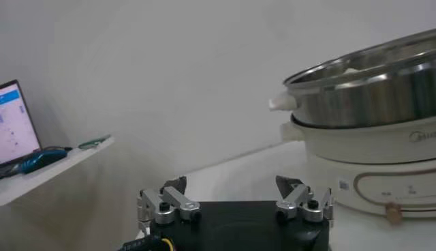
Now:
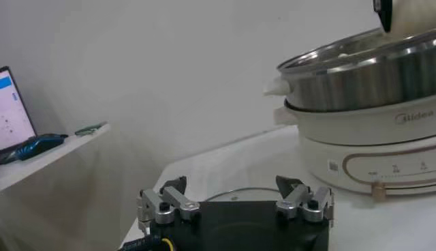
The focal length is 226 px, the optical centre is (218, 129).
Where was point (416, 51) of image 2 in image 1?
[429, 67]
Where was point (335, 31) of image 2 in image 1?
[340, 46]
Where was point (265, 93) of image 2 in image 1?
[270, 108]
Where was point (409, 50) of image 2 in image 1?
[420, 66]
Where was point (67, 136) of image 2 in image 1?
[71, 148]
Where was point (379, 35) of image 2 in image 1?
[389, 49]
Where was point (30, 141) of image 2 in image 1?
[34, 154]
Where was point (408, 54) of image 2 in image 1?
[420, 71]
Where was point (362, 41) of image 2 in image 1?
[370, 56]
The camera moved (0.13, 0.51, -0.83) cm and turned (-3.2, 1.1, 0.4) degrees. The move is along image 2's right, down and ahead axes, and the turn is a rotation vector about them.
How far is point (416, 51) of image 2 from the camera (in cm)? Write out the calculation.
Same point in image 1: (429, 67)
Lens distortion: small
Without the rotation = (429, 67) rotated by (3.2, -1.1, -0.4) degrees = (424, 53)
Parallax in x = 424 - 416 = 8 px, too small to triangulate
Depth by eye ≈ 24.7 cm
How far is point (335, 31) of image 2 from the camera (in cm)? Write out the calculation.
Same point in image 1: (340, 46)
Lens distortion: small
Without the rotation = (340, 46) rotated by (3.2, -1.1, -0.4) degrees = (336, 31)
Parallax in x = 336 - 335 = 1 px, too small to triangulate
Depth by eye ≈ 64.6 cm
